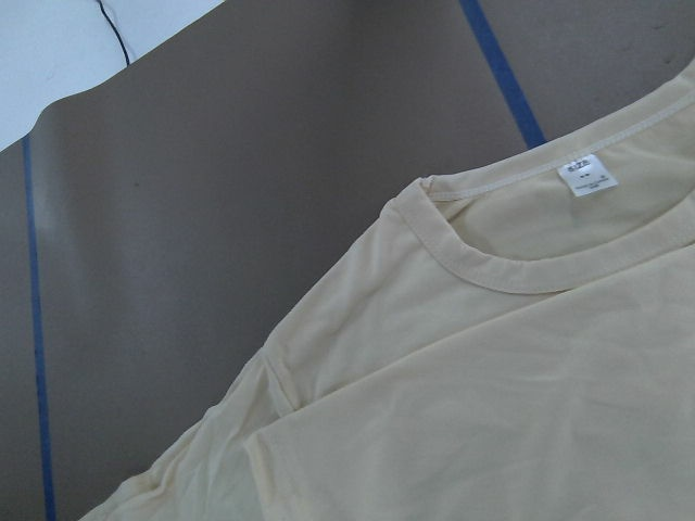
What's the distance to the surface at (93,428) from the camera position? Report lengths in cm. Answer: About 36.4 centimeters
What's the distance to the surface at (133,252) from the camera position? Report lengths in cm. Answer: About 38.7 centimeters
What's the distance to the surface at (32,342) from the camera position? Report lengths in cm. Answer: About 41.0 centimeters
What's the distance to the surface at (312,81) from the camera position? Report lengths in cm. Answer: About 35.3 centimeters
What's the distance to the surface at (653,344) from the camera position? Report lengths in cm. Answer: About 23.4 centimeters
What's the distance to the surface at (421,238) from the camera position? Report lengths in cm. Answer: About 28.6 centimeters
